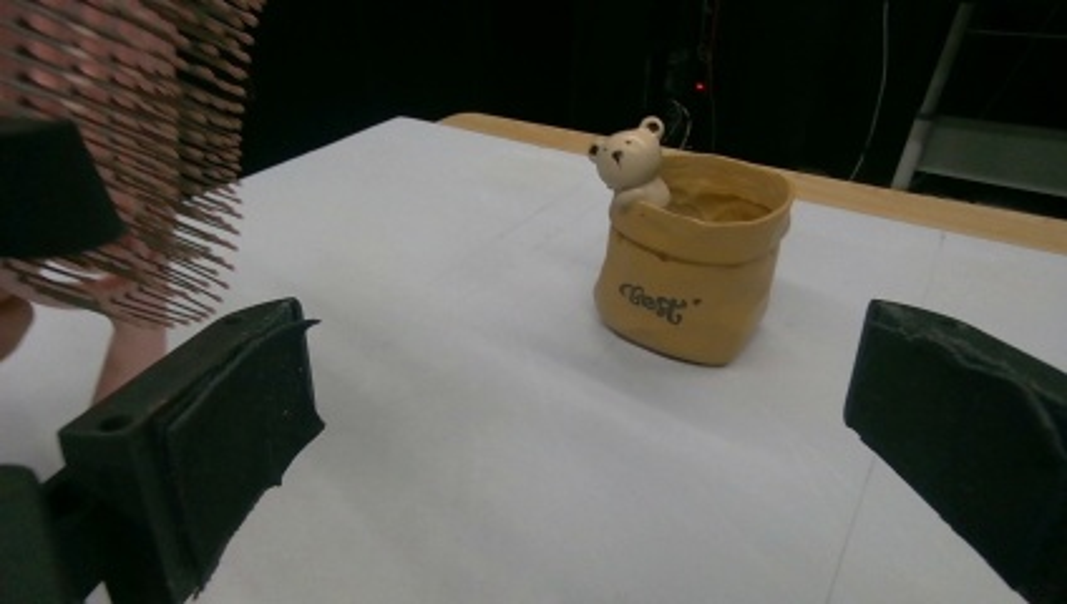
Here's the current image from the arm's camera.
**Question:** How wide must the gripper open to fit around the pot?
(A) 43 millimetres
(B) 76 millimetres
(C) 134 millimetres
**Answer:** (B) 76 millimetres

